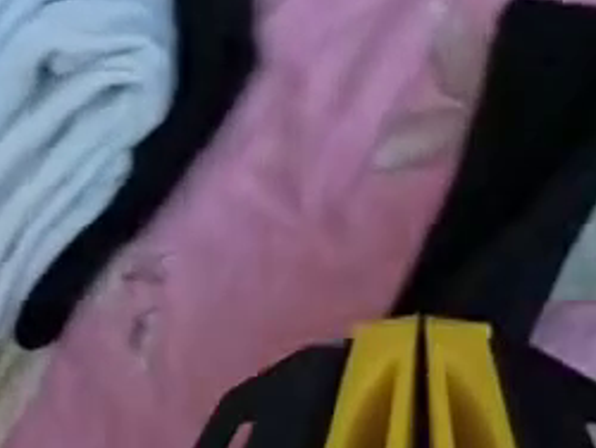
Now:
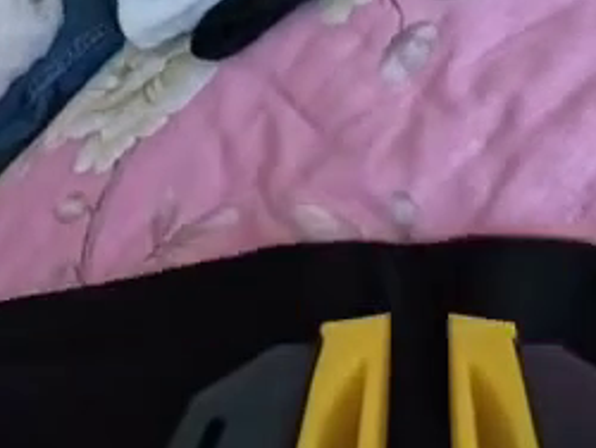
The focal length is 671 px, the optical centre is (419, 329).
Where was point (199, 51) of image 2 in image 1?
[27, 344]
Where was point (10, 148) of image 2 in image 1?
out of view
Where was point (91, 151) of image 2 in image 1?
out of view
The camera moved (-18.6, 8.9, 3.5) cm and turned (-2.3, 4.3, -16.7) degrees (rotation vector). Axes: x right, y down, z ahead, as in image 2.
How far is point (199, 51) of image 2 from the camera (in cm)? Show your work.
In image 1: (27, 344)
Lens distortion: too large to triangulate
Estimated depth: about 43.0 cm
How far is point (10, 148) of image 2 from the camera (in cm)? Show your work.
In image 1: out of view, so can't triangulate
Estimated depth: about 53.8 cm
